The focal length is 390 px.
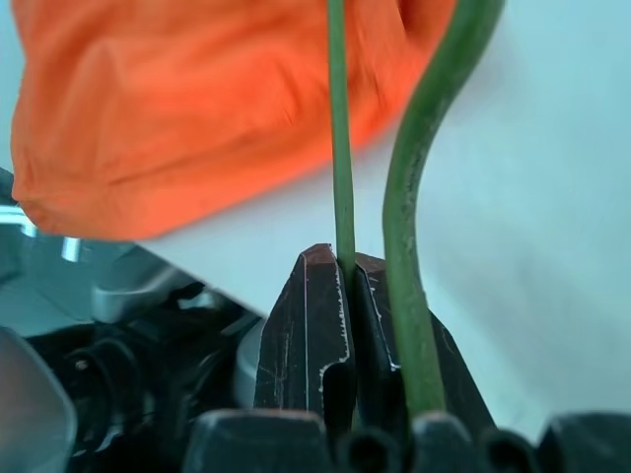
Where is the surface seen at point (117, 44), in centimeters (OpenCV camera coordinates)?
(-11.7, -11.5, 23.4)

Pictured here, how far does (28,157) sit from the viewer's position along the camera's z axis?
0.958ft

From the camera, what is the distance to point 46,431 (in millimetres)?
227

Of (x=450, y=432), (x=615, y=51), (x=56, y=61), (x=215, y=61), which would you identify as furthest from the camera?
(x=56, y=61)

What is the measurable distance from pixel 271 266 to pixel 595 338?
12.7cm

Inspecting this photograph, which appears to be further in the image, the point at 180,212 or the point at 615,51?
the point at 180,212

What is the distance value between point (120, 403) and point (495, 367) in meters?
0.25

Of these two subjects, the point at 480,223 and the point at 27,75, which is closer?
the point at 480,223

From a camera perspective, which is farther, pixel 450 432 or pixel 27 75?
pixel 27 75

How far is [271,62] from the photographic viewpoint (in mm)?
176

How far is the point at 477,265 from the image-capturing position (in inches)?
5.56

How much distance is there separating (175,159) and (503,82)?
16.0 cm

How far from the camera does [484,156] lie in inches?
5.54

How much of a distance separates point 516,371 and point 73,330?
0.34m

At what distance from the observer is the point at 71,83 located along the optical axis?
26.3 cm

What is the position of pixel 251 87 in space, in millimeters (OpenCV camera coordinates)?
(-27, -69, 182)

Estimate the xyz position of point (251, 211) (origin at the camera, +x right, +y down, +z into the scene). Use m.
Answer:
(-0.029, -0.012, 0.194)

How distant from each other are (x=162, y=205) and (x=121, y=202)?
39 mm

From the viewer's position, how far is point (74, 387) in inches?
10.10

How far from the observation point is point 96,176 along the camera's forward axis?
252 mm

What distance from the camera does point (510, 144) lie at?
5.38 inches

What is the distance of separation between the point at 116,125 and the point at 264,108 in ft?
0.38

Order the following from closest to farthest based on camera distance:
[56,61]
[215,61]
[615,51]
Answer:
[615,51]
[215,61]
[56,61]
